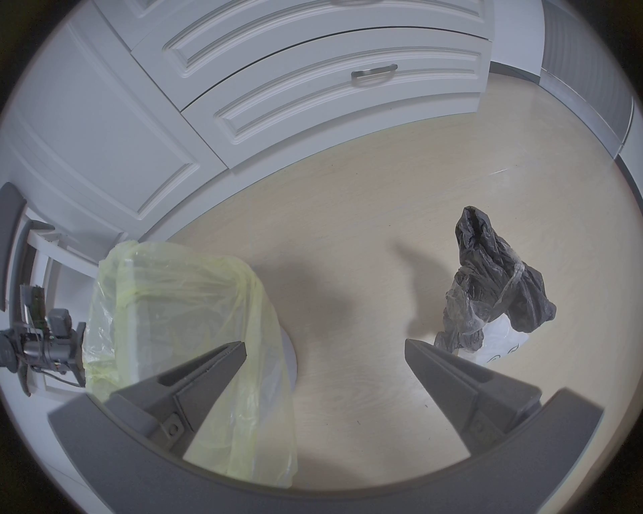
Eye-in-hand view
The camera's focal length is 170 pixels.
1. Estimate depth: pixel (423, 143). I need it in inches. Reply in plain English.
Pixel (423, 143) sits 13.7 inches from the camera.
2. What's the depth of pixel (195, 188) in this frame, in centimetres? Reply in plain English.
In this image, the depth of pixel (195, 188) is roughly 38.9 centimetres.
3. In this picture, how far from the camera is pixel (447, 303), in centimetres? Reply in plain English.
The estimated depth of pixel (447, 303) from the camera is 17.4 centimetres.
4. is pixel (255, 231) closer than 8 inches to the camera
no
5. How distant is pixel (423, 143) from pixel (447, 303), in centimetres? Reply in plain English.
In the real scene, pixel (447, 303) and pixel (423, 143) are separated by 39.5 centimetres, point to point.
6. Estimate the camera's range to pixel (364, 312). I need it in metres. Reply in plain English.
Pixel (364, 312) sits 0.256 metres from the camera.
